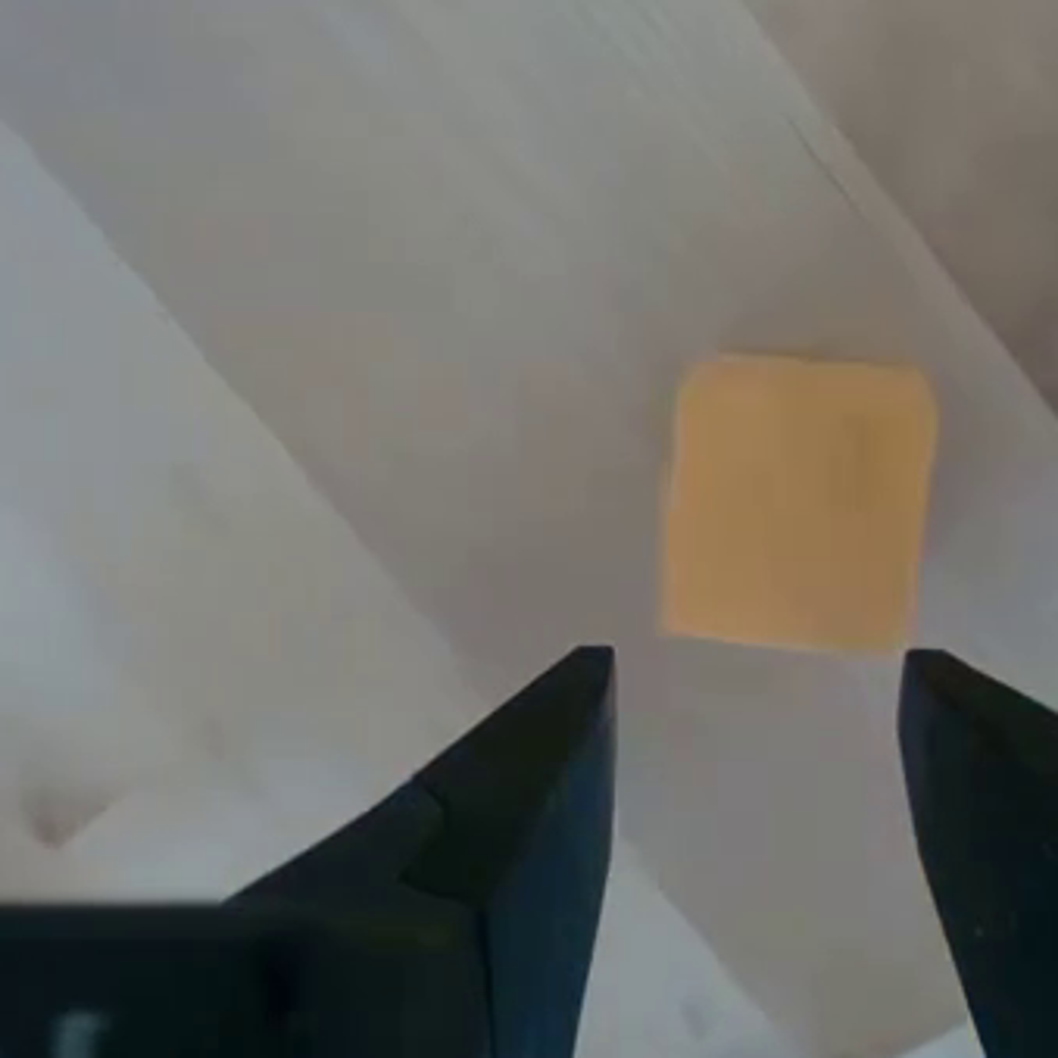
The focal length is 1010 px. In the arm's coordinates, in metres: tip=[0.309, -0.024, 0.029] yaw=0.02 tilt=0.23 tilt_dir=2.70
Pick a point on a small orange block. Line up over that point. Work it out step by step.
Small orange block: pixel (800, 500)
Where the gripper would land: (772, 639)
Error right in the picture ≈ 0.002 m
Error up in the picture ≈ 0.018 m
Picture right, in the arm's axes = (cos(yaw), sin(yaw)) = (cos(0.02), sin(0.02)) = (1.000, 0.020)
Picture up, in the arm's axes = (-sin(yaw), cos(yaw)) = (-0.020, 1.000)
Move = error right · picture right + error up · picture up = 0.002 · (1.000, 0.020) + 0.018 · (-0.020, 1.000) = (0.002, 0.018) m
Target = tip + move = (0.309, -0.024) + (0.002, 0.018) = (0.311, -0.006) m
Distance to move = √(0.002² + 0.018²) = 0.018 m
Lined up already (within 0.02 m)? 0.018 < 0.02, so yes
